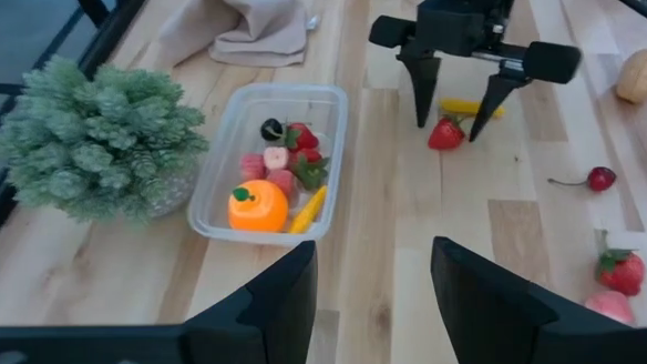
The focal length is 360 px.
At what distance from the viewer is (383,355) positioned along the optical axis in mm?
277

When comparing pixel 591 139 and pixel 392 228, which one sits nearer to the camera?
pixel 392 228

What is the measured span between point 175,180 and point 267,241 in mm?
104

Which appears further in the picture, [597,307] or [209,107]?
[209,107]

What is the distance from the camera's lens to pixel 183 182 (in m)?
0.342

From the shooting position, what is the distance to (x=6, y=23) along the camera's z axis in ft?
7.701

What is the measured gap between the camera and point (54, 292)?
338 mm

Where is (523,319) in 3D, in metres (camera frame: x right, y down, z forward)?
(0.034, 0.023, 0.058)

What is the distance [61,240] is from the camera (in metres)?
0.368

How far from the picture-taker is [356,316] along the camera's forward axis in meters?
0.295

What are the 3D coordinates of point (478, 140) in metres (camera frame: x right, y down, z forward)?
(0.165, -0.044, 0.376)

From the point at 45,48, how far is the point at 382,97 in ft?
8.266

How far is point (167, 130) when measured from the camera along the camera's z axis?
29.5cm

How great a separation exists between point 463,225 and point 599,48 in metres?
0.313

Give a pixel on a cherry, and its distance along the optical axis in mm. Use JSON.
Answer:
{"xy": [599, 179], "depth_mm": 318}

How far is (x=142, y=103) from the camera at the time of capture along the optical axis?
0.291 metres

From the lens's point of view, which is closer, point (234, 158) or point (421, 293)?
point (421, 293)

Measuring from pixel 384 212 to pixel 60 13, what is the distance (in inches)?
112.92
